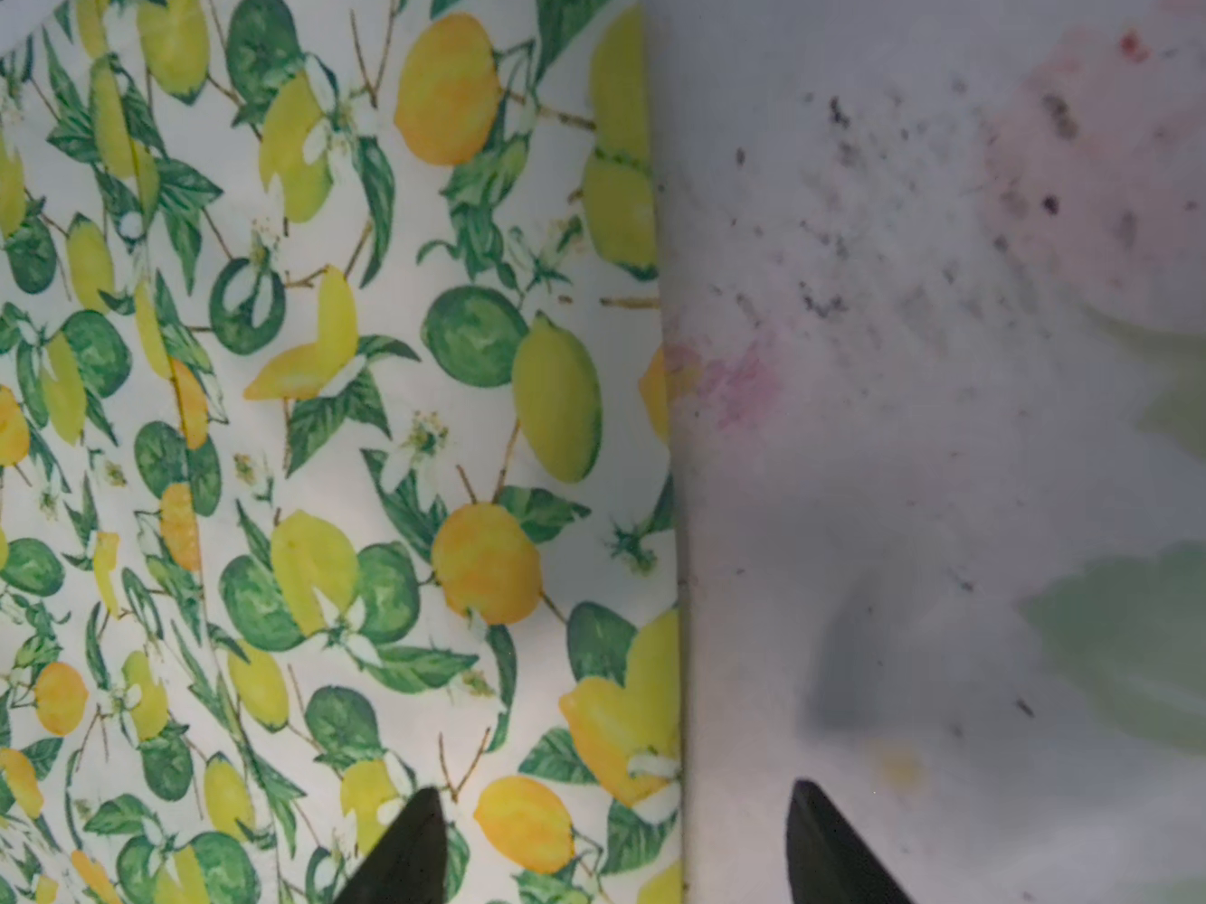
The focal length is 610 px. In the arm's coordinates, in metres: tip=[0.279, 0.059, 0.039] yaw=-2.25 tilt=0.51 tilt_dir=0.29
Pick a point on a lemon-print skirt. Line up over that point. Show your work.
Lemon-print skirt: pixel (198, 481)
Going straight down, the gripper lands at: (656, 723)
Error right in the picture ≈ -0.121 m
Error up in the picture ≈ 0.036 m
Picture right, in the arm's axes = (cos(yaw), sin(yaw)) = (cos(-2.25), sin(-2.25)) = (-0.628, -0.778)
Picture up, in the arm's axes = (-sin(yaw), cos(yaw)) = (0.778, -0.628)
Move = error right * picture right + error up * picture up = -0.121 * (-0.628, -0.778) + 0.036 * (0.778, -0.628) = (0.104, 0.072) m
New position = tip + move = (0.279, 0.059) + (0.104, 0.072) = (0.383, 0.131) m
Distance to move = sqrt(0.104^2 + 0.072^2) = 0.126 m
Lined up before the move (within 0.02 m)? 0.126 >= 0.02, so no
